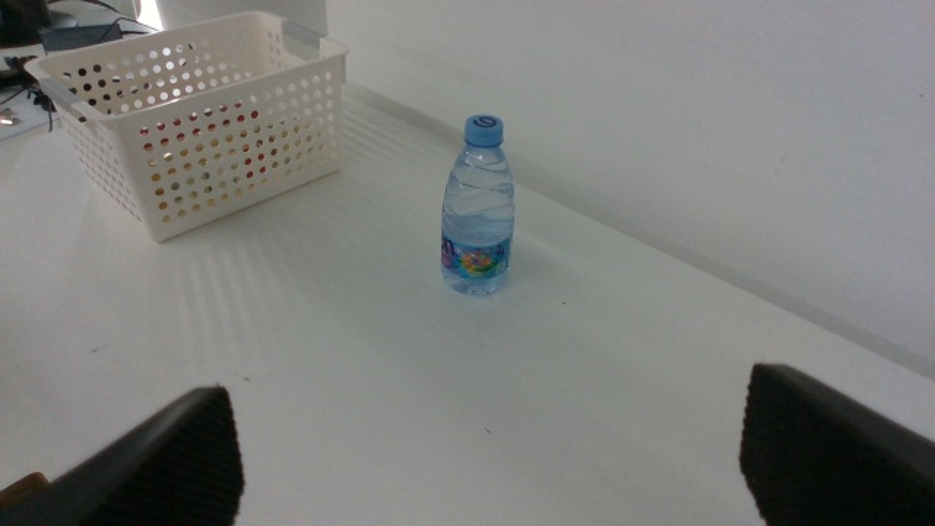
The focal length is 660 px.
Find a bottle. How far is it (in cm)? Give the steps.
Pixel: (478, 190)
Endpoints: (443, 205), (513, 205)
Span in pixels = 513 - 443 = 70 px
Actual span ≈ 6.2 cm
Distance = focal length × actual span / span in pixels = 660 × 6.2 / 70 = 58.5 cm
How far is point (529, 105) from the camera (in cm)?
78.8
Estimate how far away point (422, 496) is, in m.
0.449
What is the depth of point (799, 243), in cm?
63.7
